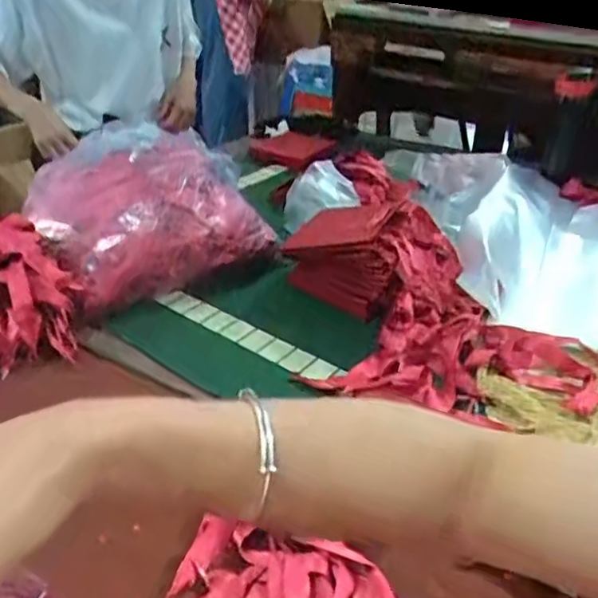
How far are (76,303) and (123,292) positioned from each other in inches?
2.27

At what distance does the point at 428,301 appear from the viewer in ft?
2.494

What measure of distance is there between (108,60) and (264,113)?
4.036ft

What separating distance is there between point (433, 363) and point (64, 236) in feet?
1.578

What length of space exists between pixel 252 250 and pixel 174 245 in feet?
0.512

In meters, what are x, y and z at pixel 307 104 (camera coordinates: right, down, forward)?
(0.032, -0.741, 2.342)

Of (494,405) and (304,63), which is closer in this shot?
(494,405)

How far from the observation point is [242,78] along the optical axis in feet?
7.480

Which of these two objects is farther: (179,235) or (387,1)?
(387,1)

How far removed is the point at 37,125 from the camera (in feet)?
4.288

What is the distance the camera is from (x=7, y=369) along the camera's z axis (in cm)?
68.4

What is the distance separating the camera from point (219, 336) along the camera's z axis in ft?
2.527

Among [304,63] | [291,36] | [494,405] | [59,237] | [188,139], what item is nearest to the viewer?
[494,405]

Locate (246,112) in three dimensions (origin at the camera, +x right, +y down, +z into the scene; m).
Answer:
(-0.202, -0.725, 2.390)

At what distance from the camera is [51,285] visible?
2.368ft

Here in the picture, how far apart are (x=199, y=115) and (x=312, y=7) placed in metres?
0.577

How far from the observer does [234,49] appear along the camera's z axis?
230.5cm

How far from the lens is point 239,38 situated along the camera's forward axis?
2.214 metres

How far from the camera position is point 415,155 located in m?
1.288

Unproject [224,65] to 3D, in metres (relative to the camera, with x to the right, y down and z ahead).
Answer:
(-0.267, -0.835, 2.207)

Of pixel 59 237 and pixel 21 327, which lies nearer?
pixel 21 327

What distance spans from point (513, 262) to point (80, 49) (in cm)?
109.6

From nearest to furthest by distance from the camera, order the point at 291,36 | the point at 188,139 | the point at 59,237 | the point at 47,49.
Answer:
the point at 59,237
the point at 47,49
the point at 188,139
the point at 291,36
